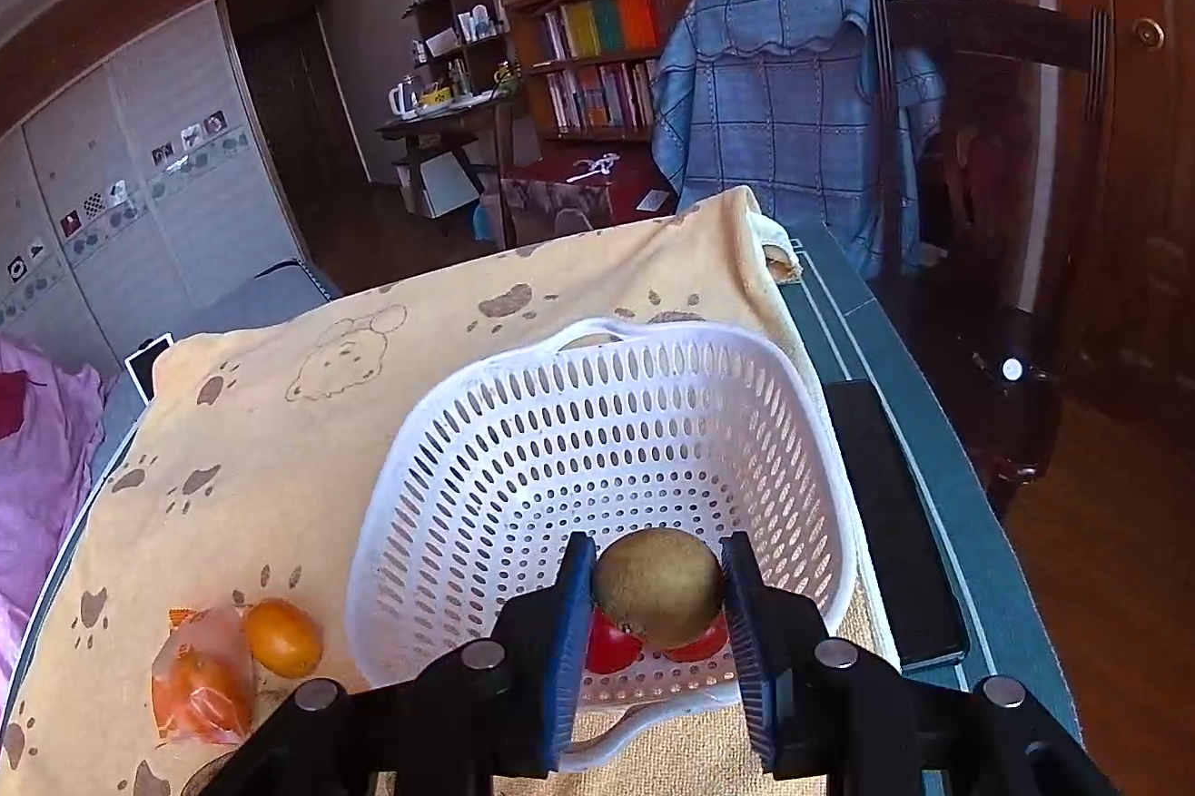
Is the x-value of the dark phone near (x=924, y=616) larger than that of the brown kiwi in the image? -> yes
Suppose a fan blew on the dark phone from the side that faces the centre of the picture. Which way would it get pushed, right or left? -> right
